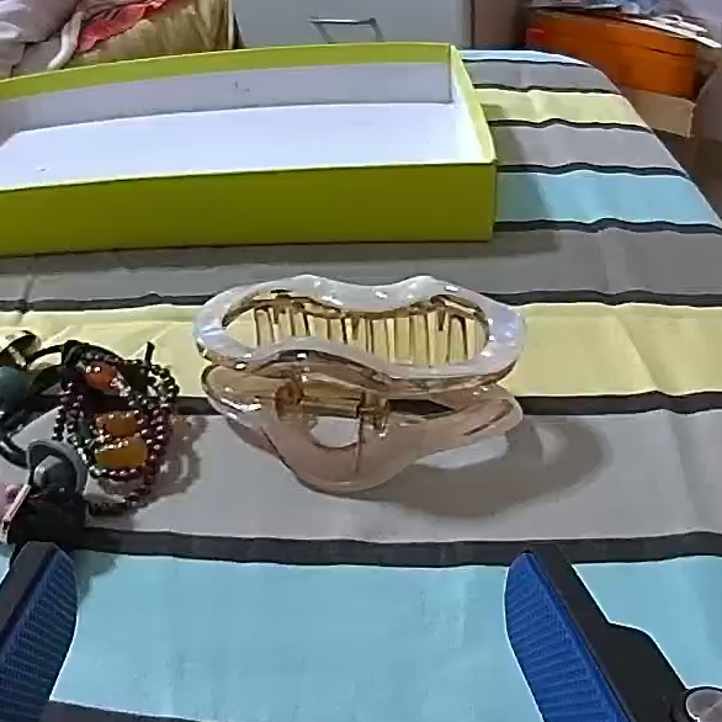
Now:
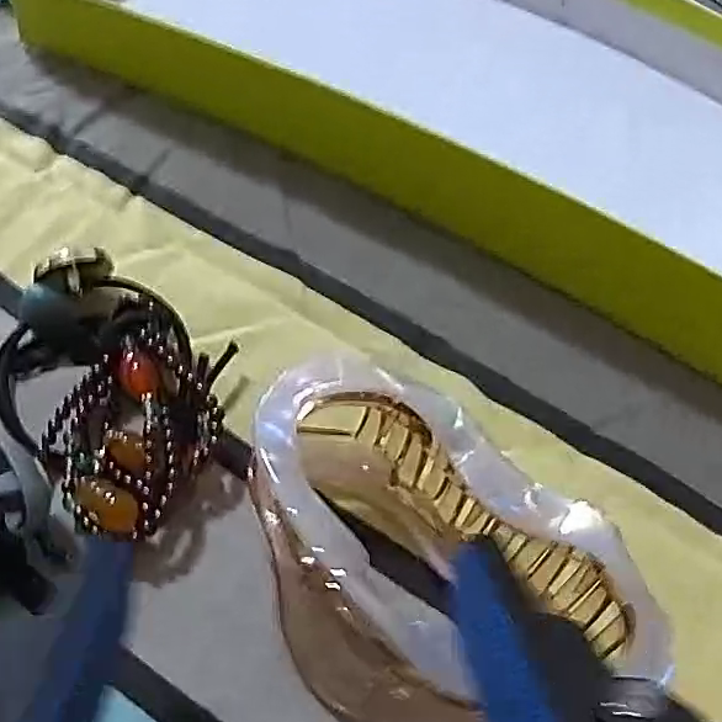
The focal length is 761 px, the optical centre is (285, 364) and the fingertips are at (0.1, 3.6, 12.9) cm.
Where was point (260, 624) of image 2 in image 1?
[261, 473]
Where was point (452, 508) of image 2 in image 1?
[340, 336]
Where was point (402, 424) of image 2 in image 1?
[281, 312]
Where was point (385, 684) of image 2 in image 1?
[365, 445]
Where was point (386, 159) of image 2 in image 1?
[184, 215]
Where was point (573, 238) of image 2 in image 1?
[324, 200]
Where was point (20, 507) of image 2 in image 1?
[68, 472]
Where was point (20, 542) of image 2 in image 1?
[79, 500]
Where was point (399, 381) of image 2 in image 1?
[268, 287]
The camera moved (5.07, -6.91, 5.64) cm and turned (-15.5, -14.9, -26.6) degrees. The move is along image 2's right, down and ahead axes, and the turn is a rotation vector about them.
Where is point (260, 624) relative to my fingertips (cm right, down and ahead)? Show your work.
Same point in image 1: (261, 473)
Lens distortion: small
With the camera's turn undone = (261, 473) rotated by (15.5, 14.9, 26.6) degrees = (456, 296)
Disparity in y = 296 - 624 = -328 px
Pixels from centre = 296 - 364 = -68 px
Depth = (focal length × move down - pixels from centre × move ahead) / disparity = (761 × (-6.91) - (-68) × 5.64) / (-328) = (-5258.51 - (-383.52)) / (-328) = -4874.99 / (-328) = 14.9 cm
Right of the camera ≈ -0.5 cm
Down from the camera ≈ 5.3 cm
Offset = (right, down, depth) - fingertips = (-0.5, 5.3, 14.9) - (0.1, 3.6, 12.9) = (-0.6, 1.7, 2.0) cm
Between the fingers? no
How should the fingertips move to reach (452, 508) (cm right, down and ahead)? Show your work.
Same point in image 1: (340, 336)
Lens distortion: small
With the camera's turn undone = (340, 336) rotated by (15.5, 14.9, 26.6) degrees = (606, 201)
Disparity in y = 201 - 508 = -307 px
Pixels from centre = 201 - 364 = -163 px
Depth = (focal length × move down - pixels from centre × move ahead) / disparity = (761 × (-6.91) - (-163) × 5.64) / (-307) = (-5258.51 - (-919.32)) / (-307) = -4339.19 / (-307) = 14.1 cm
Right of the camera = (x - centre x) × depth / focal length = (452 - 285) × 14.1 / 761 = 3.1 cm
Down from the camera = (y - centre y) × depth / focal length = (508 - 364) × 14.1 / 761 = 2.7 cm
Offset = (right, down, depth) - fingertips = (3.1, 2.7, 14.1) - (0.1, 3.6, 12.9) = (3.0, -0.9, 1.2) cm
Between the fingers? maybe
